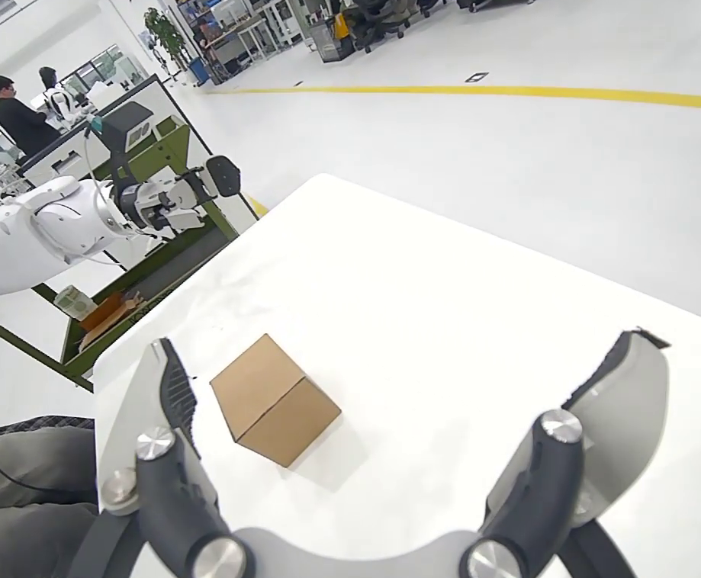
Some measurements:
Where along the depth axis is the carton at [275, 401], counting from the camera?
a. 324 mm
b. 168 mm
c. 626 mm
a

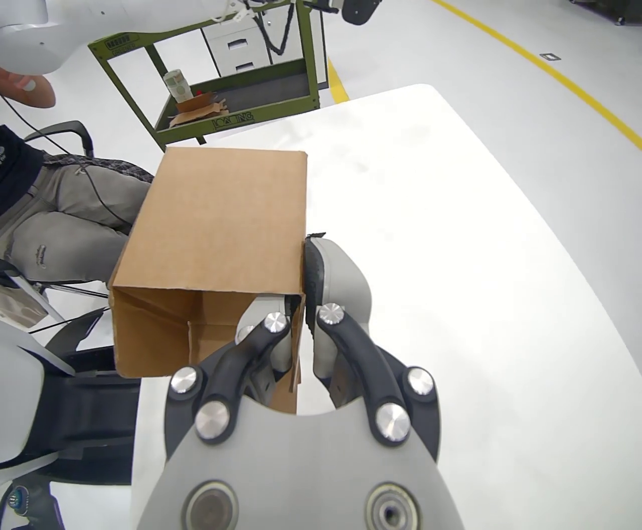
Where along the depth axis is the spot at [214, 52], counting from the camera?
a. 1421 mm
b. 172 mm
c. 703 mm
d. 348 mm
a

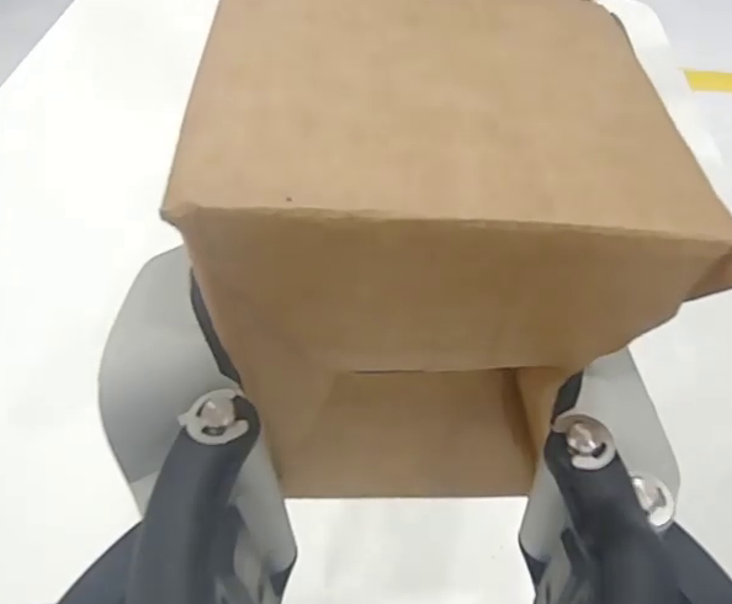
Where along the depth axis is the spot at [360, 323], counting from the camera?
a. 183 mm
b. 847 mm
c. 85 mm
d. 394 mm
c

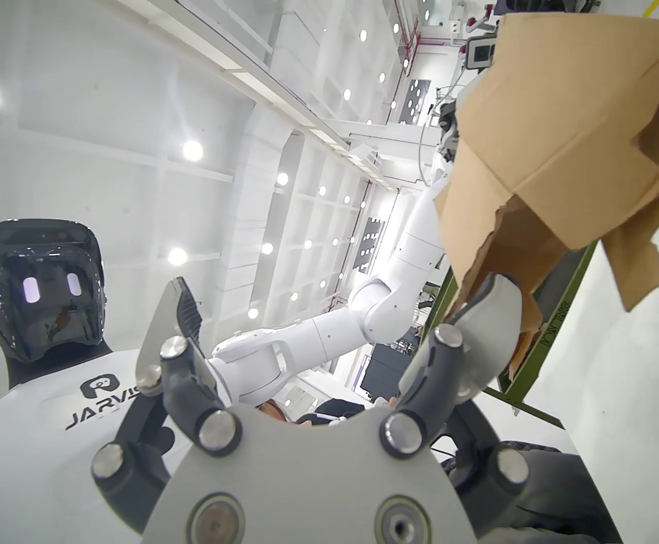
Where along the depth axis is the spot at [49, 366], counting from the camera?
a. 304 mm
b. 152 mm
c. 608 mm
a

